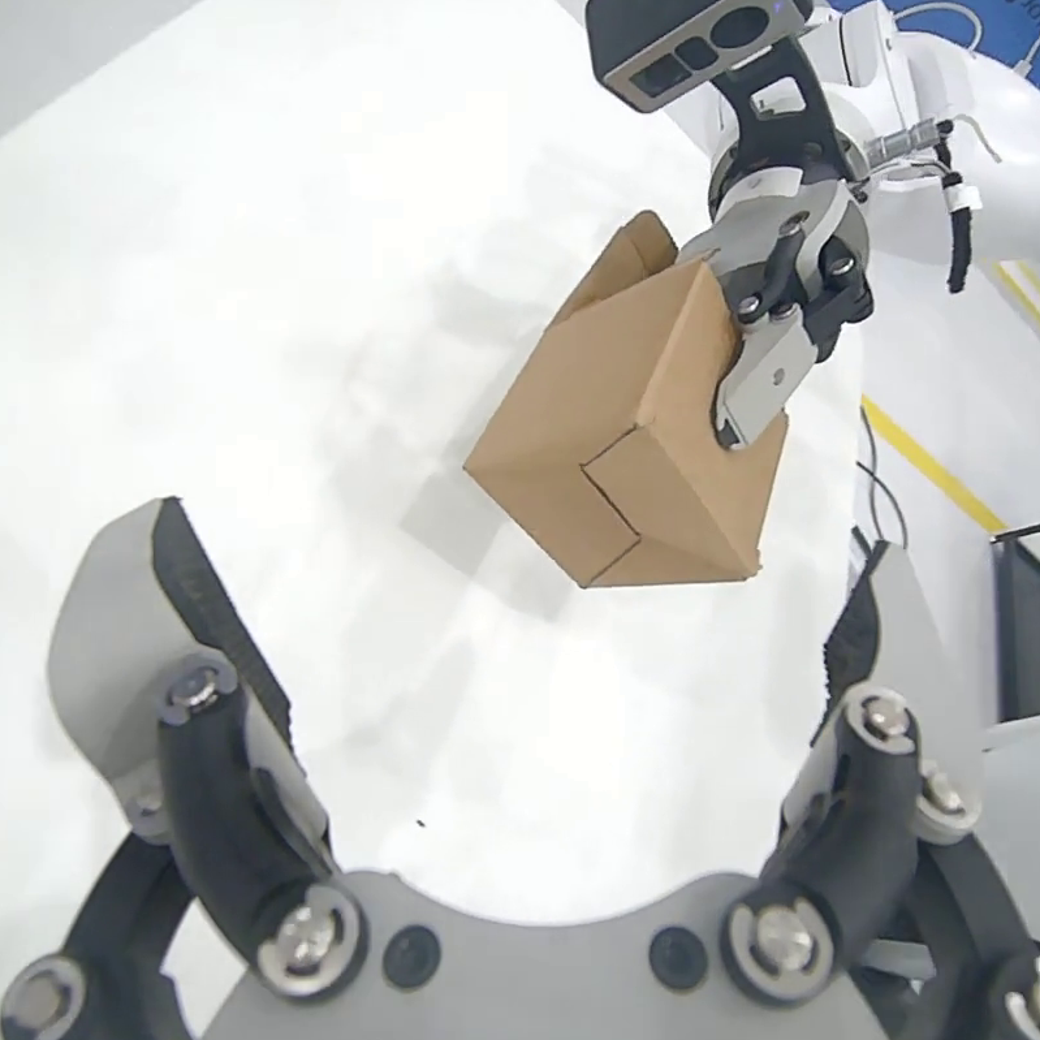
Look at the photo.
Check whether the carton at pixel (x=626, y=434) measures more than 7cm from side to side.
Yes.

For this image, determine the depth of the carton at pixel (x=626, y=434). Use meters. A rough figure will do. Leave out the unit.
0.18

